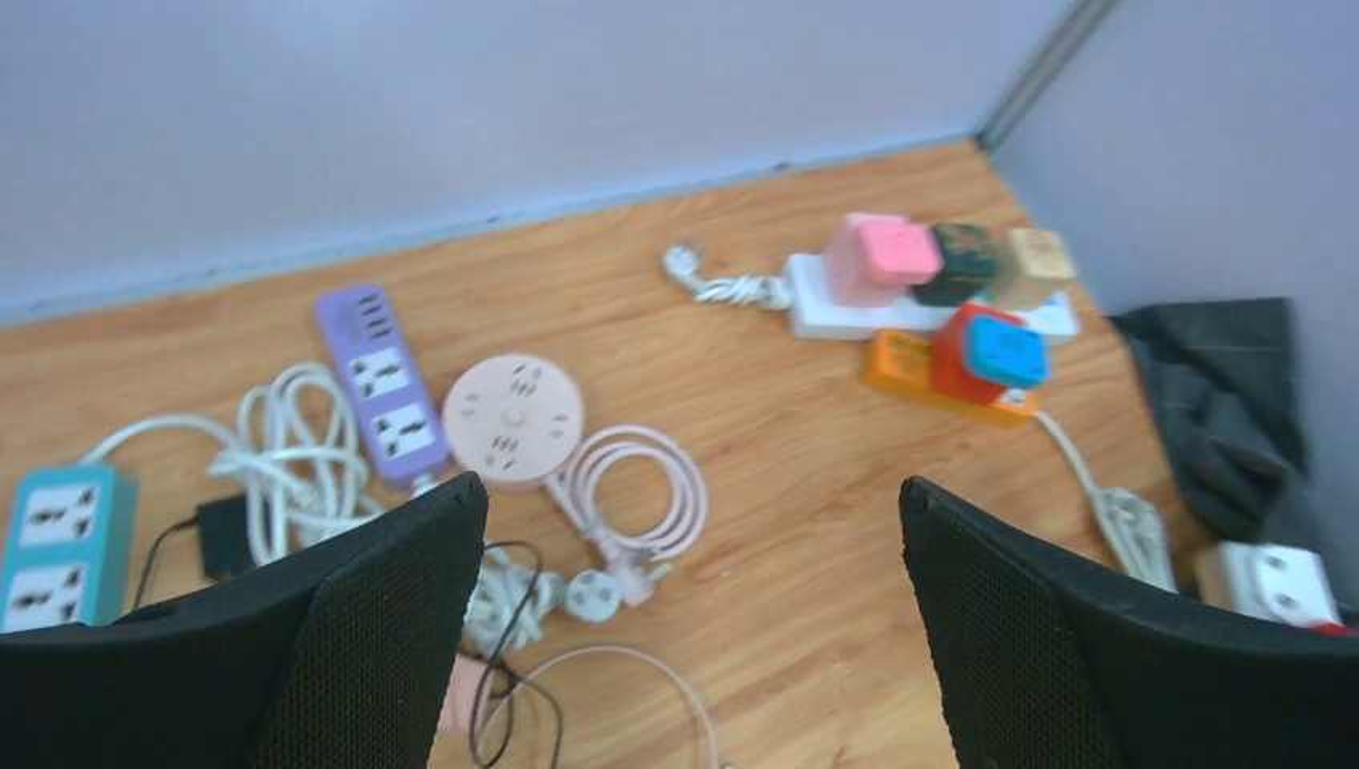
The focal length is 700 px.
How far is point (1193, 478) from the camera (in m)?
0.658
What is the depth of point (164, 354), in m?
0.495
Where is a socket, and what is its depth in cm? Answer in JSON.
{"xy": [356, 316], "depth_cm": 51.2}
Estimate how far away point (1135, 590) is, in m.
0.081
